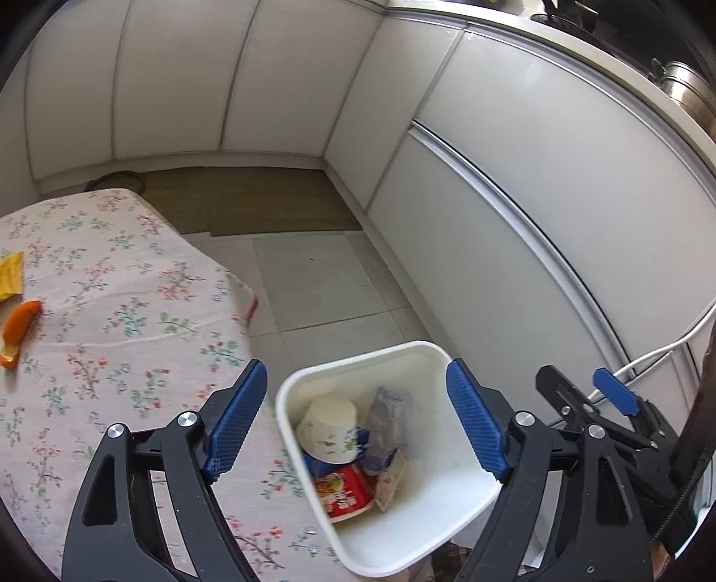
[INFO] depth to point 500,76 (cm): 36.4
[INFO] viewer distance to point 304,425 (cm): 30.1
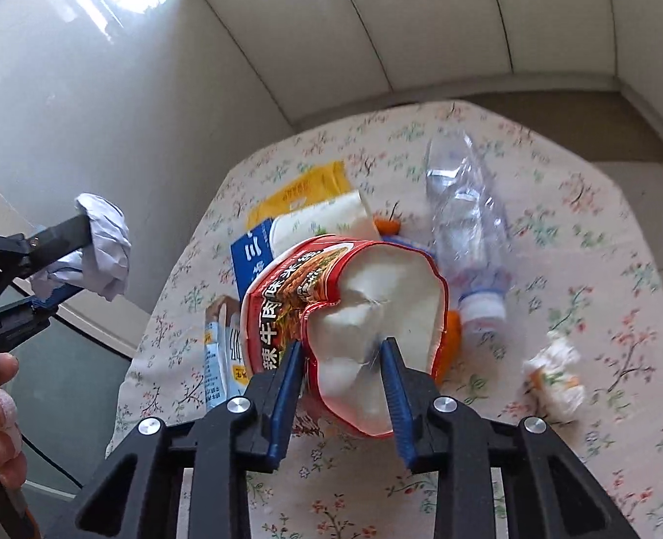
[INFO] depth to point 300,82 (cm): 86.6
[INFO] viewer distance to point 187,407 (cm): 27.9
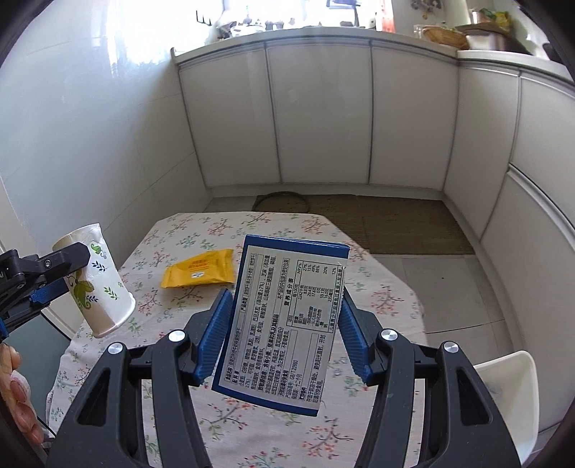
[INFO] depth to point 229,402 (cm): 21.1
[INFO] viewer distance to point 284,242 (cm): 11.4
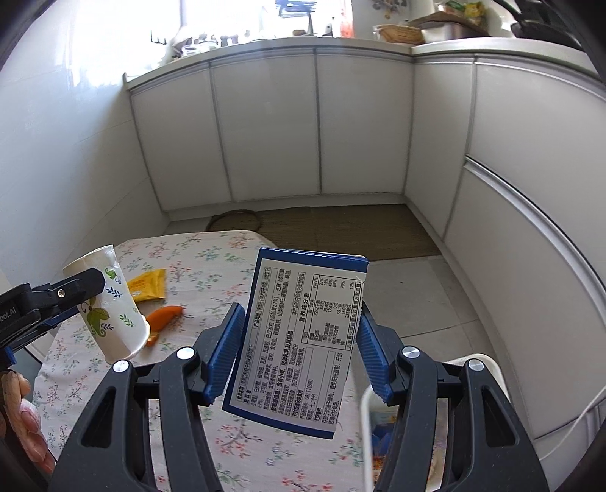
[INFO] depth to point 214,105 (cm): 74.0
[INFO] viewer distance to point 464,244 (cm): 58.8
